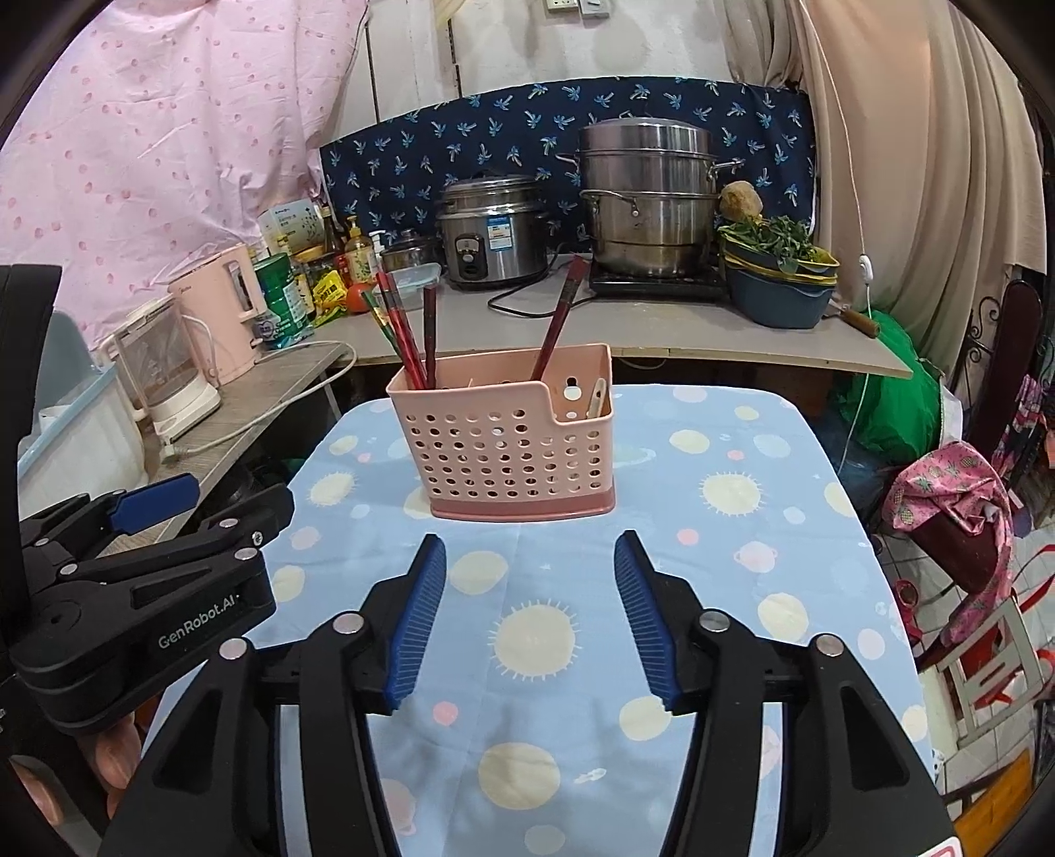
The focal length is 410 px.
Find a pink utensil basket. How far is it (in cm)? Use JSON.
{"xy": [503, 447], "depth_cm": 34.1}
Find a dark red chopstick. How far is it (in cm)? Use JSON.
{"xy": [577, 272], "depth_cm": 29.8}
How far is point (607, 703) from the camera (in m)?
0.236
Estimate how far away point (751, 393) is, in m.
0.518
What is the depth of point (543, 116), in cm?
81.7
